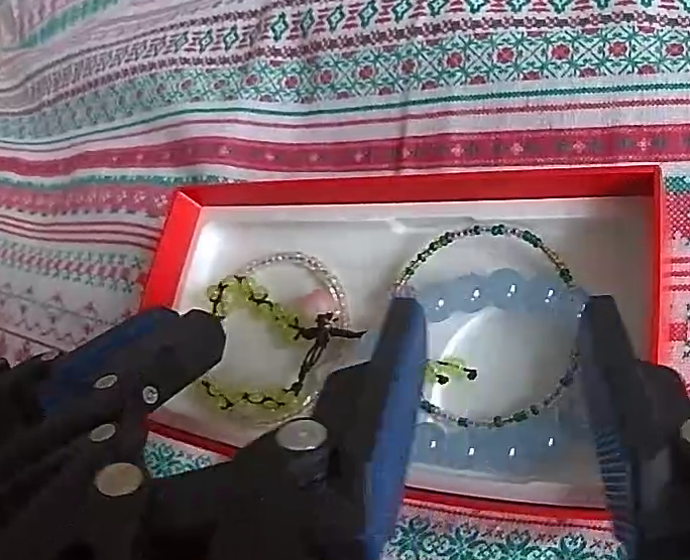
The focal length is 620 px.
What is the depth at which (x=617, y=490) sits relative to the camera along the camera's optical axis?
7.8cm

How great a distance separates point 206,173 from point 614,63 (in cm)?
19.6

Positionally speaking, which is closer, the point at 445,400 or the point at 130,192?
the point at 445,400

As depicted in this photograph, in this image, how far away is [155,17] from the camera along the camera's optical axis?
0.382m

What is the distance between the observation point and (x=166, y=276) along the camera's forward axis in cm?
24.0

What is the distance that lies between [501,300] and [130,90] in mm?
276

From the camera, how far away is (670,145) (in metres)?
0.195

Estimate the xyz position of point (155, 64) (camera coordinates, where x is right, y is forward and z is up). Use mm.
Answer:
(-117, 341, 119)

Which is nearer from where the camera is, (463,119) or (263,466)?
(263,466)

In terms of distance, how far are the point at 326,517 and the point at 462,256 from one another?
0.124 metres

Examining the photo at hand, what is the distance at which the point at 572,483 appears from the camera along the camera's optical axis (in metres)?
0.148

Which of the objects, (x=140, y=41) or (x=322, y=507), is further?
(x=140, y=41)

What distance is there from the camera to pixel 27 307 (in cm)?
33.3

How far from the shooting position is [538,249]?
17.4cm

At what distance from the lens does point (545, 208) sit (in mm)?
175

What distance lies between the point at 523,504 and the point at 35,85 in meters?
0.480

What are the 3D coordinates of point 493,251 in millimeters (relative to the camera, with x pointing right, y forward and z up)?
(44, 182, 8)

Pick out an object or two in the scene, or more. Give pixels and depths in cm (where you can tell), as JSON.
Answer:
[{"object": "yellow-green bead bracelet", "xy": [243, 344]}, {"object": "pale blue bead bracelet", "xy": [505, 296]}, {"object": "red box", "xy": [661, 255], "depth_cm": 14.0}]
